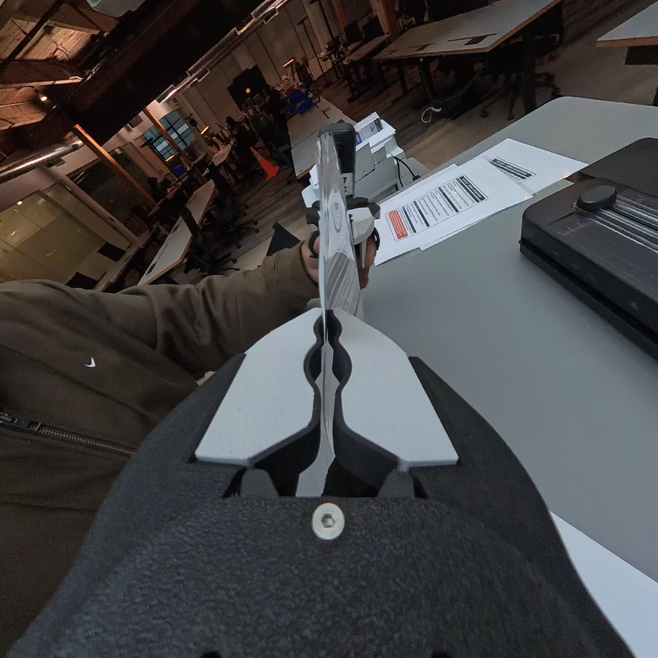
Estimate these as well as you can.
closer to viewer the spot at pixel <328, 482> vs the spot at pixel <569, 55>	the spot at pixel <328, 482>
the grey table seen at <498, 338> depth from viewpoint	34.4 centimeters
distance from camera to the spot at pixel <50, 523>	29.4 centimeters
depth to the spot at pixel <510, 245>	42.3 centimeters
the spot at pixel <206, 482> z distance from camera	5.9 centimeters
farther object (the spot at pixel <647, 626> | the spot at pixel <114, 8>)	the spot at pixel <114, 8>
